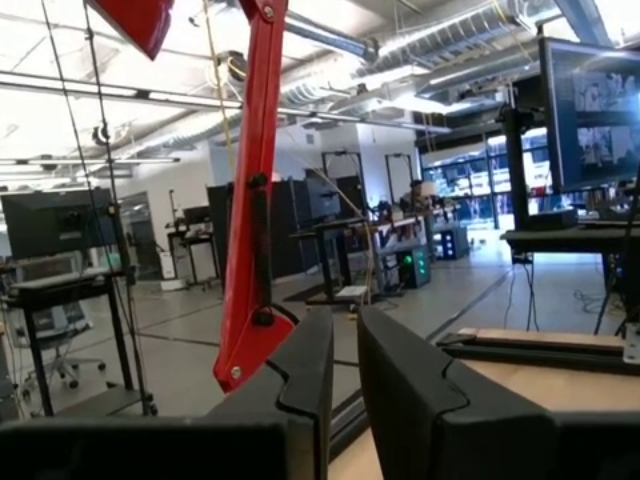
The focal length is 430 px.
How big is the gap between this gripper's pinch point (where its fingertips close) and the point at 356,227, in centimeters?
448.3

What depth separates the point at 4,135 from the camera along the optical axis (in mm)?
4307

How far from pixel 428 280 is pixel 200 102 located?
133.88 inches

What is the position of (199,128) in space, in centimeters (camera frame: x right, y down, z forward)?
(-158.0, -145.4, 558.2)

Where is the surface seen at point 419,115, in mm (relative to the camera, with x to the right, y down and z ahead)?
(1276, -1610, 5644)

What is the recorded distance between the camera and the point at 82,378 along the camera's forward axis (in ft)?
10.738

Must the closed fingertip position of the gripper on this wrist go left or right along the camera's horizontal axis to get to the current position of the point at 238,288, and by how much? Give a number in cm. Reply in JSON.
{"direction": "left", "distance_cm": 5.2}

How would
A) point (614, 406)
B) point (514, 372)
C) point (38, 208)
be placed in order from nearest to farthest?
point (614, 406)
point (514, 372)
point (38, 208)

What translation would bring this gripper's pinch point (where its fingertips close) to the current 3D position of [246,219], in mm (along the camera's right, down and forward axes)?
(-48, -32, 137)

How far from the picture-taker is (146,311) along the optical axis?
530.2cm

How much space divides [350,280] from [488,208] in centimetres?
207.8

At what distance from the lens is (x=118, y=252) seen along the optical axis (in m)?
2.497

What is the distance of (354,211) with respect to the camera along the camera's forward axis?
14.588 ft

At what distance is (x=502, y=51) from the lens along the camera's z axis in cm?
488.6

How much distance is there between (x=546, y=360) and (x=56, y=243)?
7.867ft

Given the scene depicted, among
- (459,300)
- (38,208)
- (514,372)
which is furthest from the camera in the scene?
(459,300)

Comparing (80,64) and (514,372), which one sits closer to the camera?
(514,372)

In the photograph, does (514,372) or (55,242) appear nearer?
(514,372)

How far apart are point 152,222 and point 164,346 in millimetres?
2254

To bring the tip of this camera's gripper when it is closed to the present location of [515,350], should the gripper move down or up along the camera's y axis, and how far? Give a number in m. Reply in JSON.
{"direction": "down", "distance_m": 0.172}

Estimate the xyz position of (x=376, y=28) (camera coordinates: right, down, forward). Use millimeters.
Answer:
(592, -2223, 4573)

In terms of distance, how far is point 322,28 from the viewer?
4.028 m

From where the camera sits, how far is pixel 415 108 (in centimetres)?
557.2

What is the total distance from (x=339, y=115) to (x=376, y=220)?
159.1 cm

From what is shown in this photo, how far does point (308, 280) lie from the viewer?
5687 mm

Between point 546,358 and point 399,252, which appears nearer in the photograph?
point 546,358

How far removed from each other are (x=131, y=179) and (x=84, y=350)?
2.658 meters
